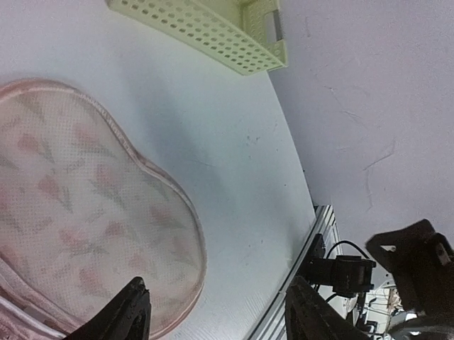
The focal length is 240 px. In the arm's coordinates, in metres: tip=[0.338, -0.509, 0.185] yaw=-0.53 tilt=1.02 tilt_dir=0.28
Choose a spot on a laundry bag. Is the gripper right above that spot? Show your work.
Laundry bag: at (93, 217)
Spot straight below the gripper: (90, 246)
Offset right in the picture: about 0.003 m
Offset up in the picture: about 0.028 m
Picture right, in the arm's axes = (cos(yaw), sin(yaw)) = (cos(-0.53), sin(-0.53)) = (0.863, -0.506)
Picture up, in the arm's axes = (-sin(yaw), cos(yaw)) = (0.506, 0.863)
Move = offset right * picture right + offset up * picture up = 0.003 * (0.863, -0.506) + 0.028 * (0.506, 0.863) = (0.017, 0.023) m
Target = tip + move = (0.338, -0.509) + (0.017, 0.023) = (0.355, -0.486) m
Distance to move = sqrt(0.017^2 + 0.023^2) = 0.029 m
Lined up (within 0.02 m)? 0.029 >= 0.02, so no
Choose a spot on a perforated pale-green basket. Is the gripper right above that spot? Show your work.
Perforated pale-green basket: at (225, 30)
Spot straight below the gripper: (90, 246)
Offset right in the picture: about 0.106 m
Offset up in the picture: about 0.270 m
Picture right, in the arm's axes = (cos(yaw), sin(yaw)) = (cos(-0.53), sin(-0.53)) = (0.863, -0.506)
Picture up, in the arm's axes = (-sin(yaw), cos(yaw)) = (0.506, 0.863)
Move = offset right * picture right + offset up * picture up = 0.106 * (0.863, -0.506) + 0.270 * (0.506, 0.863) = (0.228, 0.179) m
Target = tip + move = (0.338, -0.509) + (0.228, 0.179) = (0.566, -0.330) m
Distance to move = sqrt(0.228^2 + 0.179^2) = 0.290 m
Lined up (within 0.02 m)? 0.290 >= 0.02, so no
